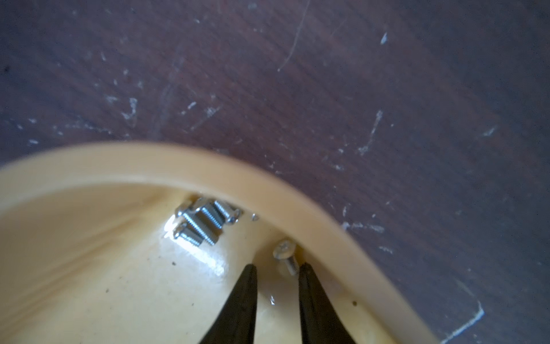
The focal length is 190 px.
What distance is the screw seen at (285, 248) from the camera at?

0.09m

Are the gripper and the screw seen at (285, 248) aligned to within 0.03m?

yes

